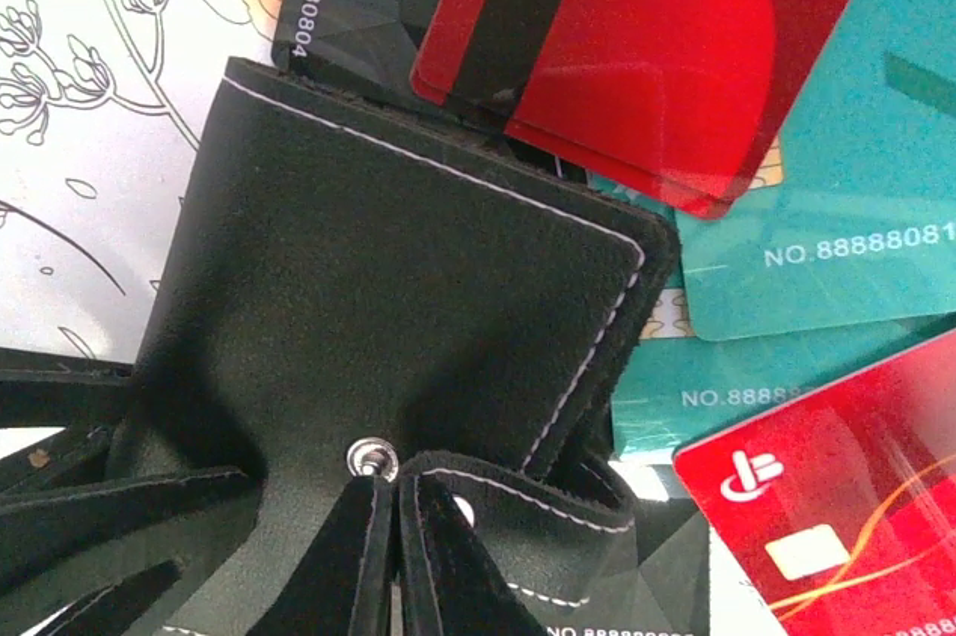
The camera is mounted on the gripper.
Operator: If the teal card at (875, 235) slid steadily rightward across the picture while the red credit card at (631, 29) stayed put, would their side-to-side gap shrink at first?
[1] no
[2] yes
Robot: [1]
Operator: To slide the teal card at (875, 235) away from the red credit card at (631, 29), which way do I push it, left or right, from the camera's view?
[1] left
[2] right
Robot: [2]
